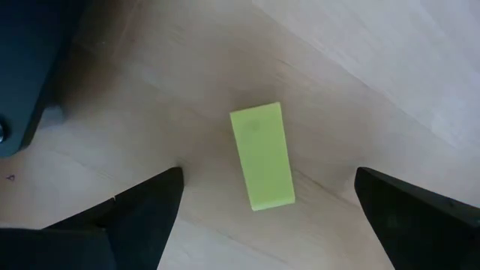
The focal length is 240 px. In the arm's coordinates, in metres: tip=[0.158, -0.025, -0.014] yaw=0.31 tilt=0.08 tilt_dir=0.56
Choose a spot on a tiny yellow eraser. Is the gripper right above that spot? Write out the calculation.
Tiny yellow eraser: pixel (261, 156)
Going straight down, the gripper lands at: (263, 178)
Error right in the picture ≈ -0.001 m
Error up in the picture ≈ 0.011 m
Picture right, in the arm's axes = (cos(yaw), sin(yaw)) = (cos(0.31), sin(0.31)) = (0.952, 0.305)
Picture up, in the arm's axes = (-sin(yaw), cos(yaw)) = (-0.305, 0.952)
Move = error right × picture right + error up × picture up = -0.001 × (0.952, 0.305) + 0.011 × (-0.305, 0.952) = (-0.004, 0.010) m
Target = tip + move = (0.158, -0.025) + (-0.004, 0.010) = (0.154, -0.015) m
Length of the move = √((-0.004)² + 0.010²) = 0.011 m
Lined up (within 0.02 m)? 0.011 < 0.02, so yes
